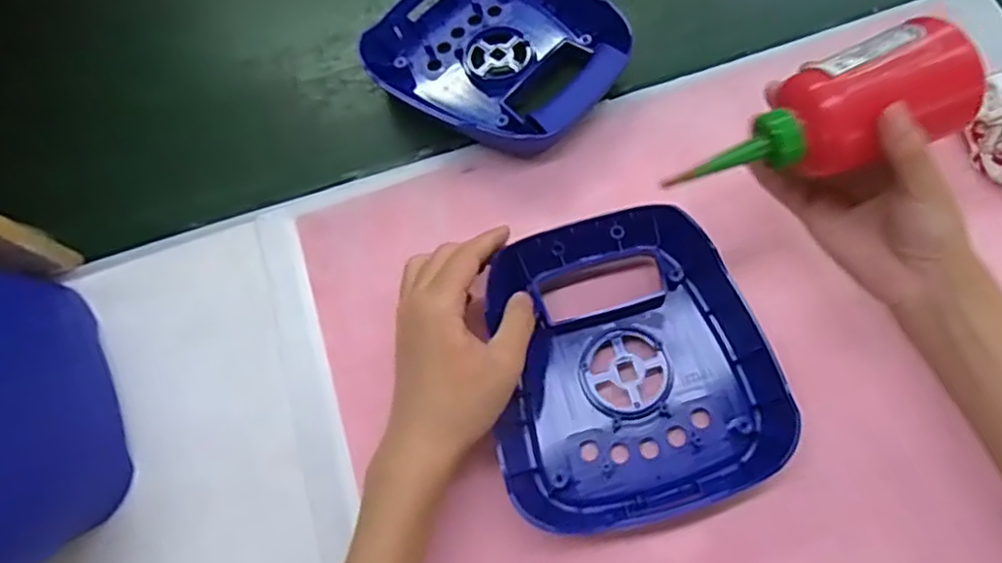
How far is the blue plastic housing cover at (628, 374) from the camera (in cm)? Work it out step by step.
Opposite edges: (643, 206), (643, 527)
Real span: about 19.7 cm
Span in the image = 527 - 206 = 321 px
Focal length: about 670 px
Depth = focal length * real span / span in the image = 670 * 19.7 / 321 = 41.1 cm
